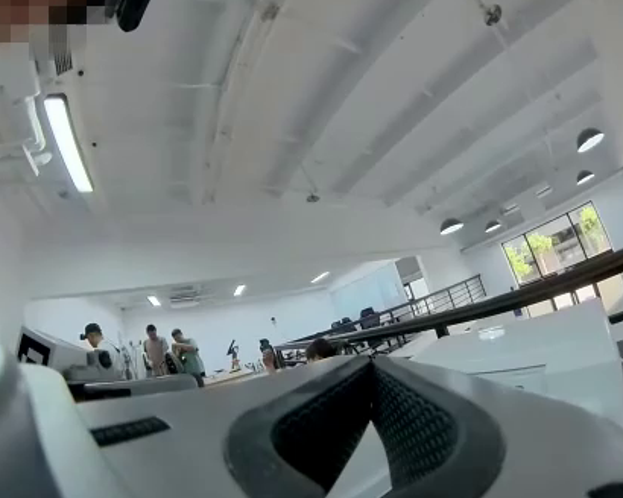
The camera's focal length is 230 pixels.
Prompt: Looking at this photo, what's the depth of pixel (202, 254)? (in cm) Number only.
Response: 395.9

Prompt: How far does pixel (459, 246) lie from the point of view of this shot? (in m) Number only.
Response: 5.341

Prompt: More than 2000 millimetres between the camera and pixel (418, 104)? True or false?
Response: True

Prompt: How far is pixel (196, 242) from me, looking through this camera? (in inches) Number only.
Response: 156.2

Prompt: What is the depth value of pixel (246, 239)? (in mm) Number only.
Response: 4249

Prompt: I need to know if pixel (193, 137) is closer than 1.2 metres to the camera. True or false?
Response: False

